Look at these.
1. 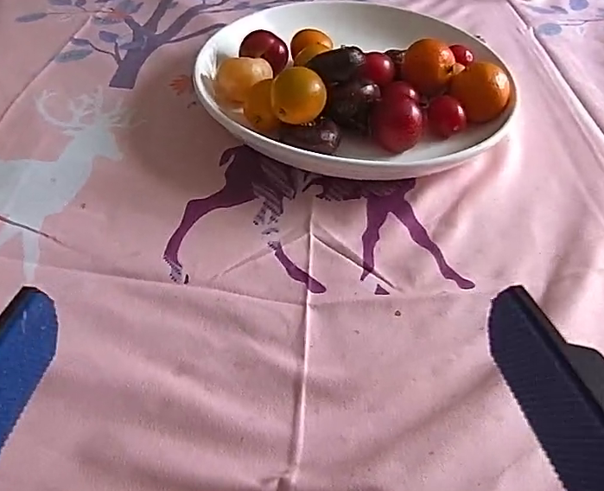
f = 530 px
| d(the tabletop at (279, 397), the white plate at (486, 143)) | 20.6 cm |
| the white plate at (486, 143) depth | 32.9 cm |
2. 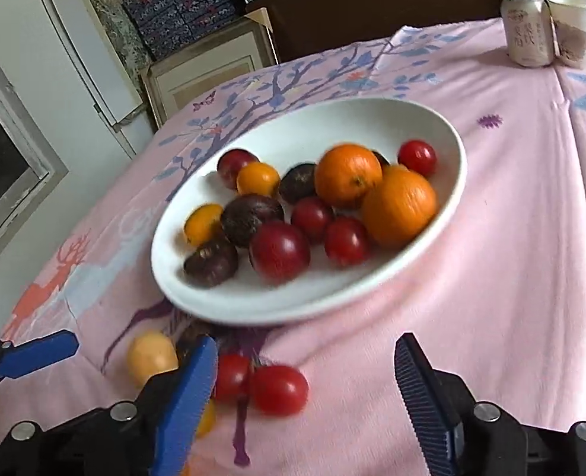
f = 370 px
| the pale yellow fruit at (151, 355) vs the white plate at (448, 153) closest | the pale yellow fruit |
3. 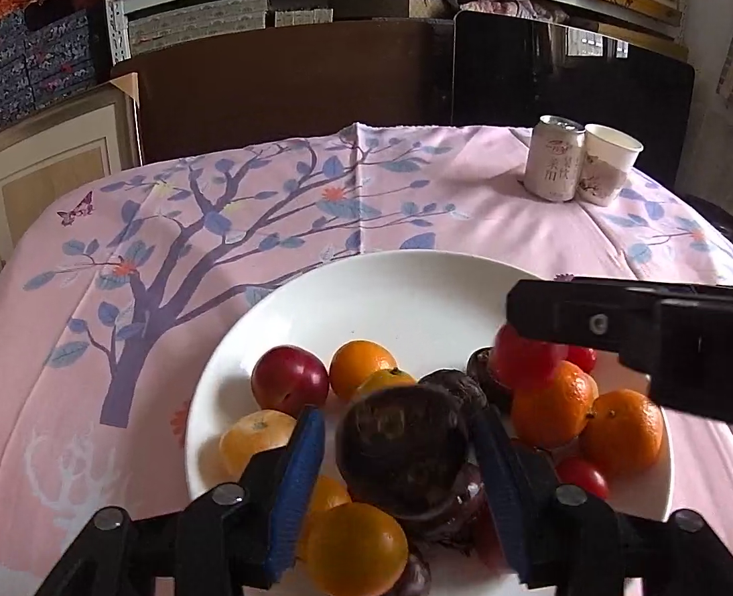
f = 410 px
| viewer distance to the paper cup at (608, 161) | 39.0 cm |
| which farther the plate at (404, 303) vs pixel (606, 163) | pixel (606, 163) |
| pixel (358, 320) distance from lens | 26.9 cm |
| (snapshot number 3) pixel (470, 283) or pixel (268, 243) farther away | pixel (268, 243) |
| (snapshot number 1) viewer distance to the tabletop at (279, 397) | 24.5 cm |
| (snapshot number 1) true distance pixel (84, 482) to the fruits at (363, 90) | 29.5 cm |
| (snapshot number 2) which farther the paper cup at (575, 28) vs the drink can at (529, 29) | the drink can |
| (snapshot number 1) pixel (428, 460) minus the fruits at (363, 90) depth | -13.7 cm |
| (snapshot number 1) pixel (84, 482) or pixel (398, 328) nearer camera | pixel (84, 482) |
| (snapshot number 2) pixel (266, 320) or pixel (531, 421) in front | pixel (531, 421) |
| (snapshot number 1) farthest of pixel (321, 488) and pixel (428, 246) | pixel (428, 246) |
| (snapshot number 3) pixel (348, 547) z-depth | 12.0 cm |
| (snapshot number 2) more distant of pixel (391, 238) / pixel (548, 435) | pixel (391, 238) |
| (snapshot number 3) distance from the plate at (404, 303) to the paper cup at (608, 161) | 31.3 cm |
